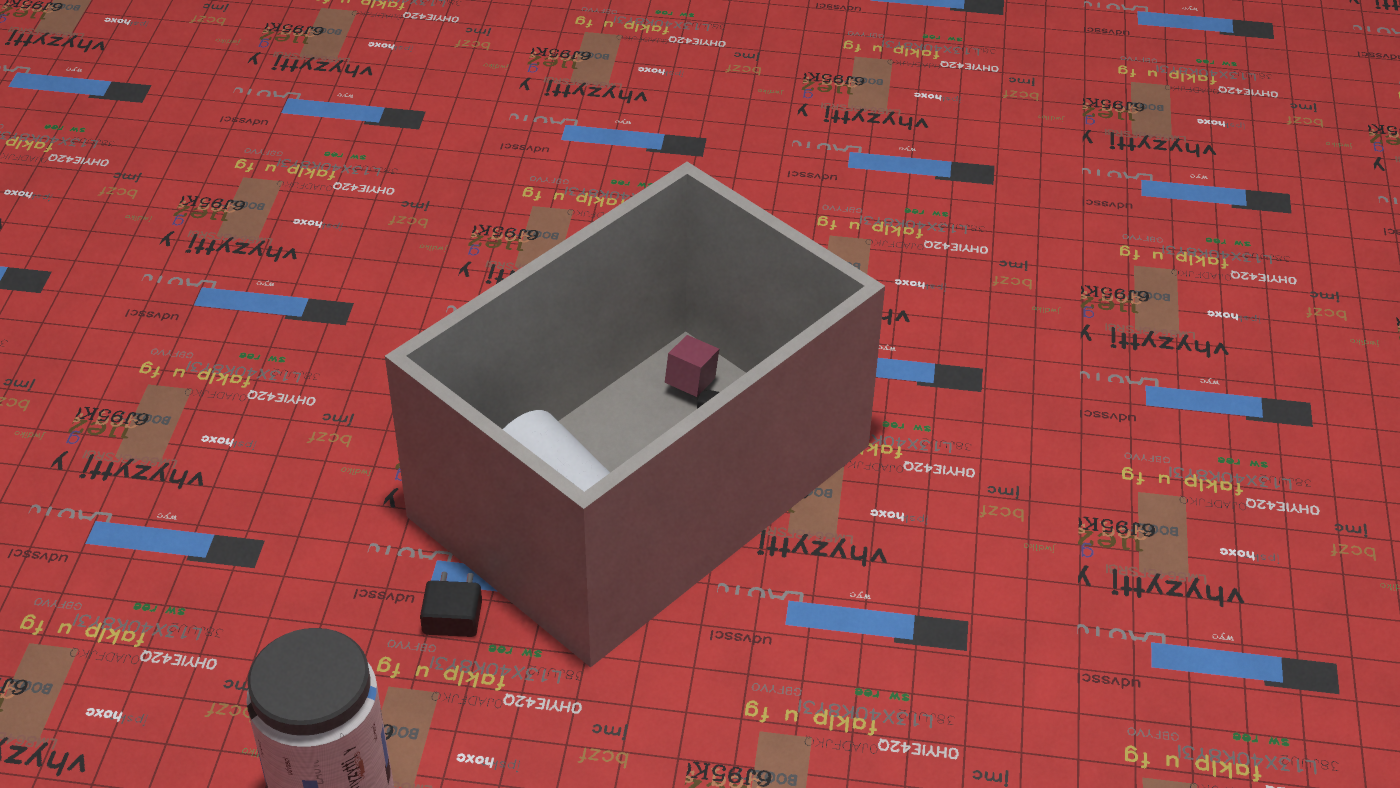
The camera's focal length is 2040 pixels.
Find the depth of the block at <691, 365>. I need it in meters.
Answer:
It's 1.59 m away.
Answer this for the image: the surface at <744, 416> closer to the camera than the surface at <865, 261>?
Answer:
yes
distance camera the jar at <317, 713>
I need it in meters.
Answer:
Maybe 1.24 m.
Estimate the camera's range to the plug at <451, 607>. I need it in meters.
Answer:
Looks like 1.45 m.
